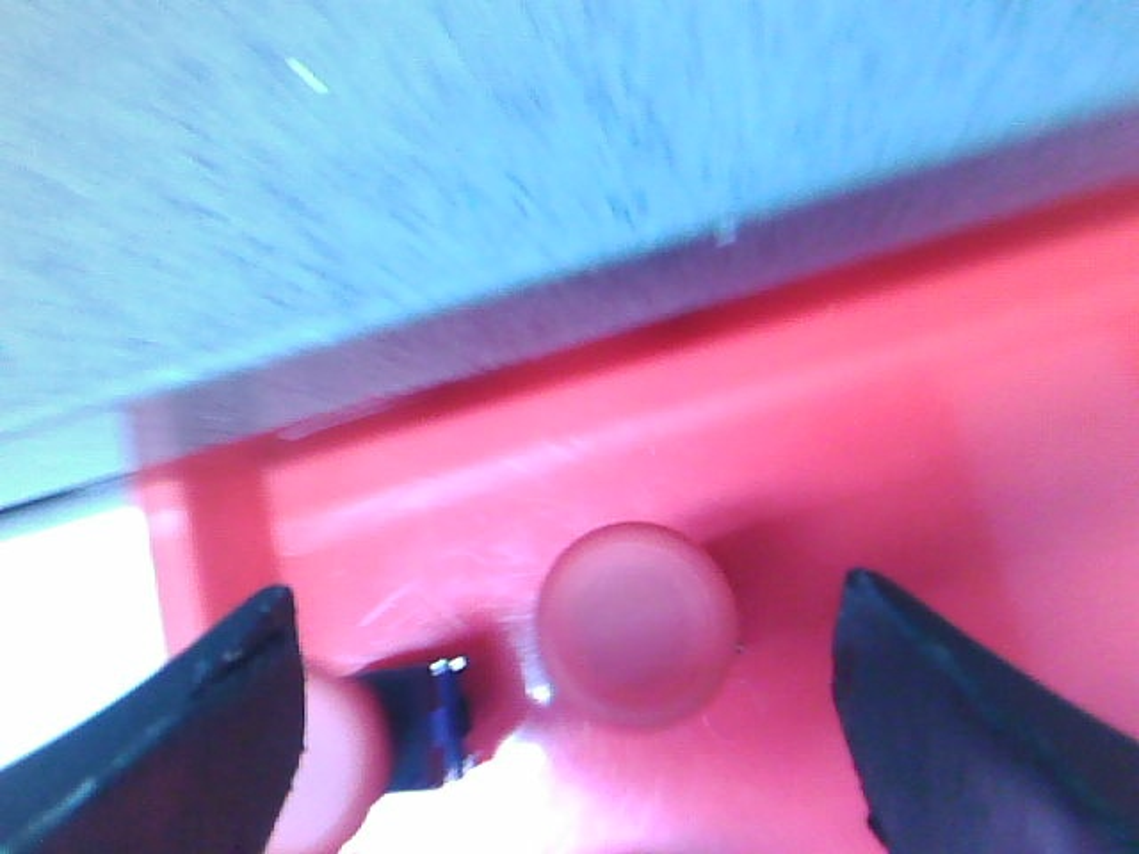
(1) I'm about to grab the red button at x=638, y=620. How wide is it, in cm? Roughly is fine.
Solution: 4
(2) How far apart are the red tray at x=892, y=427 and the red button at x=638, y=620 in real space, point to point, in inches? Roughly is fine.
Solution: 4
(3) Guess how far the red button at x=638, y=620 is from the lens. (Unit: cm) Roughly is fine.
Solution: 16
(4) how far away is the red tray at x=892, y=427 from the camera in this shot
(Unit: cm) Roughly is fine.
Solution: 24
